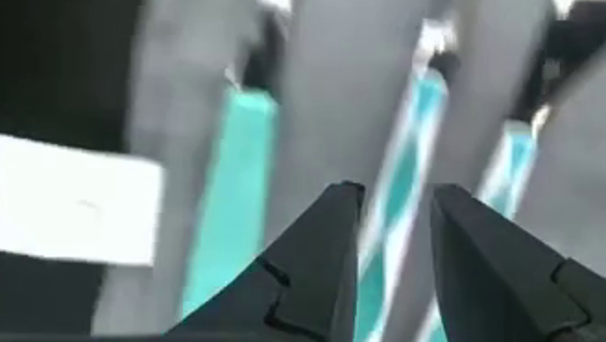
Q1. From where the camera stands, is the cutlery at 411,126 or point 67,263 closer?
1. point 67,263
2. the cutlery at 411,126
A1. 2

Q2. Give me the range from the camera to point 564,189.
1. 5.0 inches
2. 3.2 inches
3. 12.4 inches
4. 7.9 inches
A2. 1

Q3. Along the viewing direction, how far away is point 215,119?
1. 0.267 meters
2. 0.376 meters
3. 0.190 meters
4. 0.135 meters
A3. 4

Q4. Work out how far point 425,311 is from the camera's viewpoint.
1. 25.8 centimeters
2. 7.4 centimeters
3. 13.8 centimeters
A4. 3

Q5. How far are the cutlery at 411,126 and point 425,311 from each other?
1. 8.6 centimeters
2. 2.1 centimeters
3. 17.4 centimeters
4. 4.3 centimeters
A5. 4

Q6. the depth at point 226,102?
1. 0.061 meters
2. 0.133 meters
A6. 2

